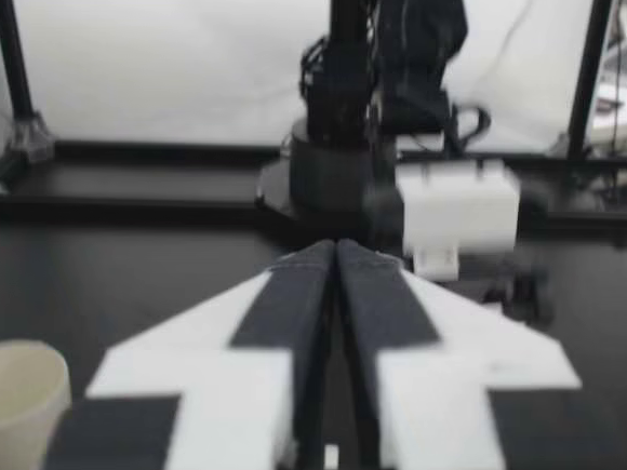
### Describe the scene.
Two black-and-white gripper fingers reach forward over a dark tabletop, with a cream cup at the lower left. Behind them stands a black robot arm or similar machine with a white boxy part. Black frame bars and a pale backdrop are at the back.

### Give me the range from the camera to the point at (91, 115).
roughly 0.949 metres

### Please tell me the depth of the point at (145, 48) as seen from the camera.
roughly 0.923 metres

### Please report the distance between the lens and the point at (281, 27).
roughly 0.930 metres

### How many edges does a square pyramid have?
A square pyramid has eight edges.

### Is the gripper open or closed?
The gripper looks closed, with its two fingertips together or nearly so.

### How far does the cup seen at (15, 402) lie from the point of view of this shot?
roughly 0.472 metres

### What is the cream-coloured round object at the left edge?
A cup, partly out of view.

